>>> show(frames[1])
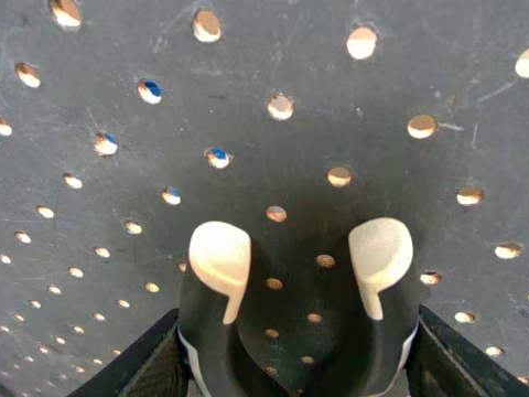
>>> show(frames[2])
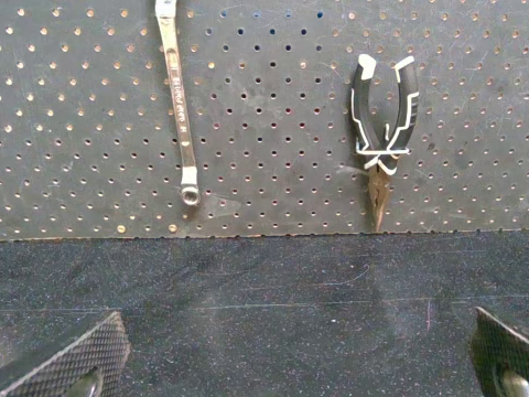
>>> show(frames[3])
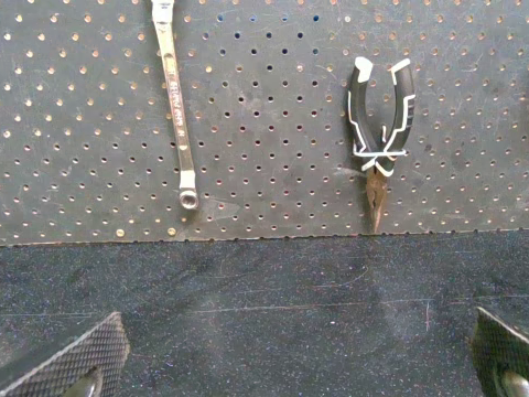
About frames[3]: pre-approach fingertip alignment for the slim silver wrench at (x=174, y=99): left: 11.3 cm, up: 1.4 cm
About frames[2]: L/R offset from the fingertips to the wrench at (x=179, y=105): left: 11.0 cm
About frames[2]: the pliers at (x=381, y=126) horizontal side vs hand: right
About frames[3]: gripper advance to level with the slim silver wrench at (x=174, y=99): 23.4 cm
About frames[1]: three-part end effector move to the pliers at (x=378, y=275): right: 1.8 cm, up: 3.0 cm, back: 1.3 cm
